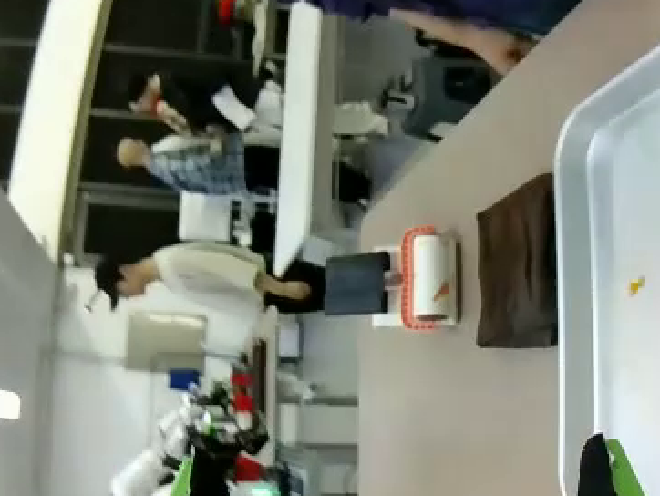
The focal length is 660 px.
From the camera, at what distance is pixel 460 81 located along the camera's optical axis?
2.456 meters

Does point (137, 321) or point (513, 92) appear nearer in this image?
point (513, 92)

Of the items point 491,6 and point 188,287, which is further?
point 188,287

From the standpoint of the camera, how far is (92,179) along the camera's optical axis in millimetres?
6333

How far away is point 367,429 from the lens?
1195 millimetres

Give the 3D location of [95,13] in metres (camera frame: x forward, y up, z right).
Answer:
(6.169, 2.349, -2.379)

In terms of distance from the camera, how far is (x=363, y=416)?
1218 millimetres

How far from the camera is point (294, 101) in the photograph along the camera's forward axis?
2.350 meters

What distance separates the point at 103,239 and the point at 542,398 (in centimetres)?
621.1

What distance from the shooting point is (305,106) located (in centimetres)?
223.4

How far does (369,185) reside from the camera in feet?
14.657

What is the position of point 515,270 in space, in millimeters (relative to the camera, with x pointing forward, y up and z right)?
(668, -23, 190)

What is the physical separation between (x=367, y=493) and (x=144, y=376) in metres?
5.312

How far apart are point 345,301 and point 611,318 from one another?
0.431m

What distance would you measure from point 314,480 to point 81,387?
417.0cm

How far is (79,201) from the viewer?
628.9 cm

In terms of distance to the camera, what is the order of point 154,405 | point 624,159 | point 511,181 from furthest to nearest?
point 154,405
point 511,181
point 624,159

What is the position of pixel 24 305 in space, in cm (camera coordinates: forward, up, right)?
(489.8, -44.1, -242.1)

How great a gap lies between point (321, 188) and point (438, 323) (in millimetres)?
1309

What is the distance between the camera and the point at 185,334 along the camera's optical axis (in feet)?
20.351

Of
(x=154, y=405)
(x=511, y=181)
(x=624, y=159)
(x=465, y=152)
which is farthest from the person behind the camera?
(x=154, y=405)

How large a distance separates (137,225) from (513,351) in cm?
605.1

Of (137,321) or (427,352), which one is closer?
(427,352)
